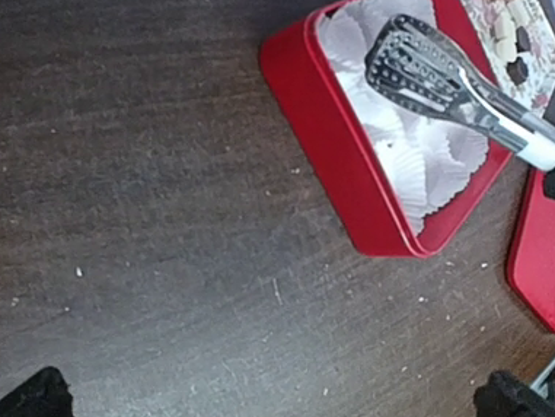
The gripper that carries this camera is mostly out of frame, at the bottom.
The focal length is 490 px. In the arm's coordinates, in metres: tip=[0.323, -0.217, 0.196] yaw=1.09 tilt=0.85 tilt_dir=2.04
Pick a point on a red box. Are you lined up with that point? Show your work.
Red box: pixel (294, 66)
Going straight down, the gripper lands at: (86, 311)
Gap right in the picture ≈ 0.112 m
Gap up in the picture ≈ 0.152 m
Picture right, in the arm's axes = (cos(yaw), sin(yaw)) = (cos(1.09), sin(1.09)) = (0.462, 0.887)
Picture up, in the arm's axes = (-sin(yaw), cos(yaw)) = (-0.887, 0.462)
Move = gap right × picture right + gap up × picture up = 0.112 × (0.462, 0.887) + 0.152 × (-0.887, 0.462) = (-0.083, 0.170) m
Target = tip + move = (0.323, -0.217) + (-0.083, 0.170) = (0.240, -0.047) m
Length of the move = √((-0.083)² + 0.170²) = 0.189 m
Lined up (within 0.02 m)? 0.189 ≥ 0.02, so no
